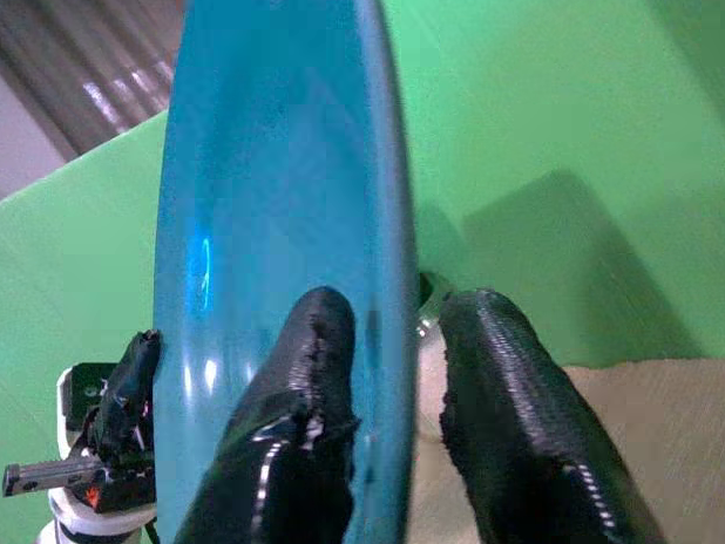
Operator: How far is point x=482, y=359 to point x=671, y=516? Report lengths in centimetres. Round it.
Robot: 30
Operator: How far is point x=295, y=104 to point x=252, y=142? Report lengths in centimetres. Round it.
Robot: 4
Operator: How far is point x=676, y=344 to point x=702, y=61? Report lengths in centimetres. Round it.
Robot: 20
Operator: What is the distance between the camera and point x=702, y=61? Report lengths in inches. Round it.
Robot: 10
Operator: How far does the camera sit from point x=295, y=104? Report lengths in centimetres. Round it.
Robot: 14
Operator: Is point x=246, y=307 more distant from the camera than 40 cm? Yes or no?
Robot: No
